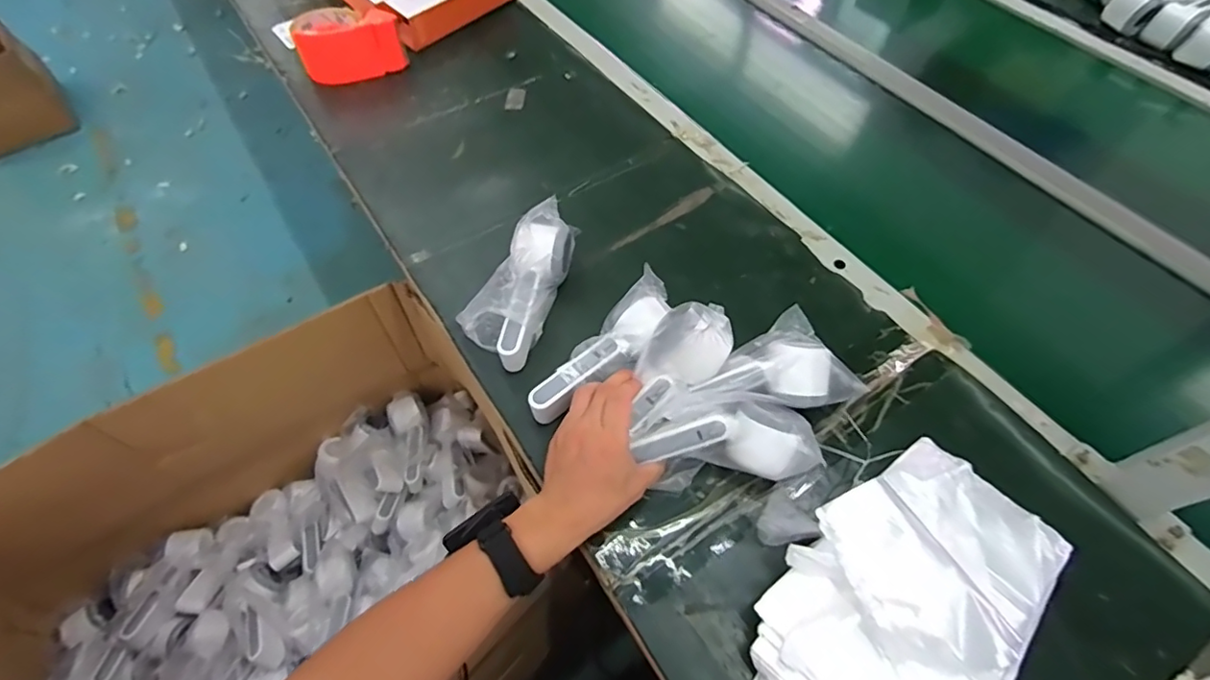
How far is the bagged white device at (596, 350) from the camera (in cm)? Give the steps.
Opposite edges: (664, 285), (540, 424)
Real size ~ 18.0 cm
Size in pixels = sqrt((664 - 540)**2 + (424 - 285)**2) = 186 px
Focal length ~ 550 px
Distance = focal length * real size / size in pixels = 550 * 18.0 / 186 = 53.2 cm
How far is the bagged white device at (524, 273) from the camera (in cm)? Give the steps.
Opposite edges: (556, 196), (465, 335)
Real size ~ 17.6 cm
Size in pixels = sqrt((556 - 465)**2 + (335 - 196)**2) = 166 px
Distance = focal length * real size / size in pixels = 550 * 17.6 / 166 = 58.3 cm
